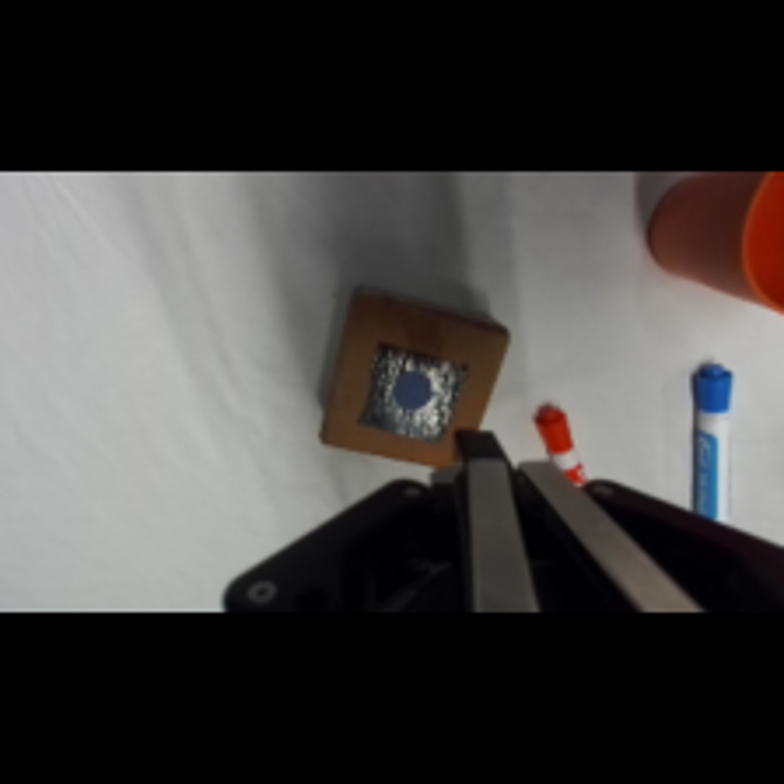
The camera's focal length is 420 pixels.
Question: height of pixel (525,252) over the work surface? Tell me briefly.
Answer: Its height is 0 inches.

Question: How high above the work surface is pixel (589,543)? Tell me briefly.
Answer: It's 8 inches up.

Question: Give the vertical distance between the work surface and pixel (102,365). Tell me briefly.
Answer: It's 0 inches up.

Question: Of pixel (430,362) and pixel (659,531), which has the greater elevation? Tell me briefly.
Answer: Pixel (659,531) is higher.

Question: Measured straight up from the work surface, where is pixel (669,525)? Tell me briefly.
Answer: Its height is 7 inches.

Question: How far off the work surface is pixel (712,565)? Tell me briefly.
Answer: Its height is 7 inches.

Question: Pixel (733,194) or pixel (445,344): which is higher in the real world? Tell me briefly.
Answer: It's pixel (733,194).

